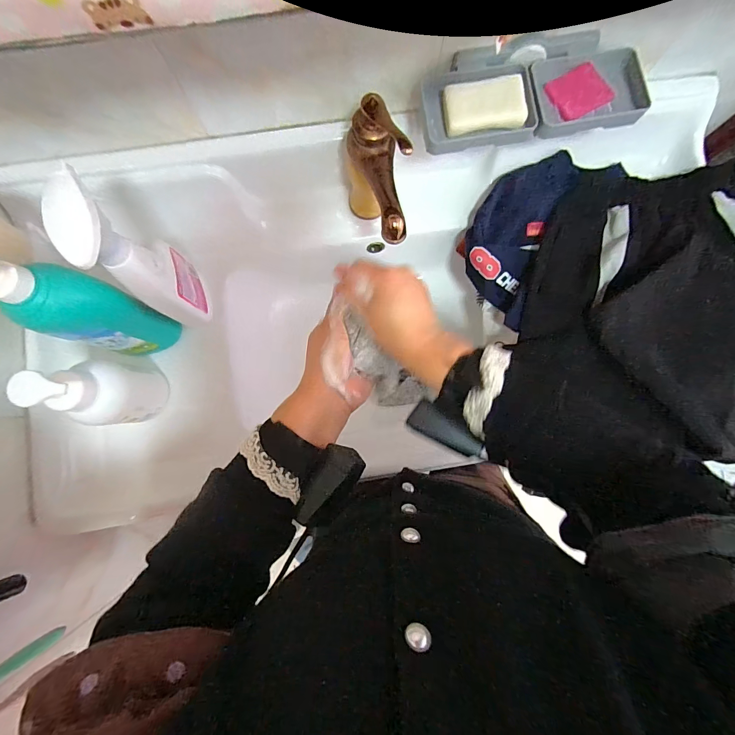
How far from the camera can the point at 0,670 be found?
344 mm

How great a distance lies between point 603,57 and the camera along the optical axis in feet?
1.455

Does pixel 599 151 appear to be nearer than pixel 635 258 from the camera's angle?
No

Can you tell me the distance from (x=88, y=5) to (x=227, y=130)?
299 mm

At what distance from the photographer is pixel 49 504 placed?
0.495 meters

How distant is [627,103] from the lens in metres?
0.443

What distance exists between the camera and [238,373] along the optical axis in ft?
1.950

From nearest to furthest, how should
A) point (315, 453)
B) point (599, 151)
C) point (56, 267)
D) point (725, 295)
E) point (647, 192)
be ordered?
point (315, 453)
point (56, 267)
point (725, 295)
point (647, 192)
point (599, 151)

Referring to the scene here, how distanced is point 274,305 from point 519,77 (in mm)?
448

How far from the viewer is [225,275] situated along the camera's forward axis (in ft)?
1.877

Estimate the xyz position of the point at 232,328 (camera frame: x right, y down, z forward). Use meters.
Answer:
(-0.219, -0.063, 0.587)

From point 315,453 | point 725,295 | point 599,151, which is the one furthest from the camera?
point 599,151

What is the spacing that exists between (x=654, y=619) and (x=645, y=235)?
0.521 meters

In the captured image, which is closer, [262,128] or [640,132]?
[262,128]

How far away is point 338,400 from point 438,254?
461 millimetres

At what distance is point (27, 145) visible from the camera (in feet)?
1.548

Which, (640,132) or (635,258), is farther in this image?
(640,132)

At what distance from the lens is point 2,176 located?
0.491m

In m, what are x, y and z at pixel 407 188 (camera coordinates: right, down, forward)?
(0.069, -0.308, 0.621)

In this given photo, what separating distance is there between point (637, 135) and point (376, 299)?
0.592m

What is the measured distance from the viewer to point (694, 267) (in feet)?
1.628

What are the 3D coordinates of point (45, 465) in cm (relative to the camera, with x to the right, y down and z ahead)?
(-44.2, 13.5, 49.6)

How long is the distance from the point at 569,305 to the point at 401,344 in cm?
33.2
